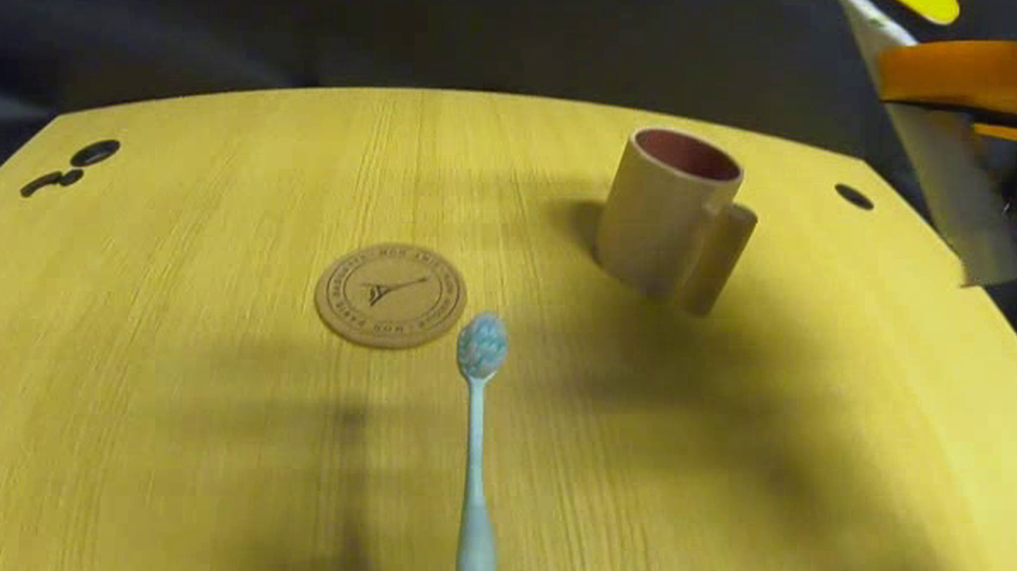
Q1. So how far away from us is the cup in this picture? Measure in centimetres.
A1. 28.9

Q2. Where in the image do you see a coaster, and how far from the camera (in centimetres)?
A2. column 393, row 295, 29.9 cm

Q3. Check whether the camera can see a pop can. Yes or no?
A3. no

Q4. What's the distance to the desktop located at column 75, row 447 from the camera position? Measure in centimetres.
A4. 20.5

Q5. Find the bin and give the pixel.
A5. not in this picture

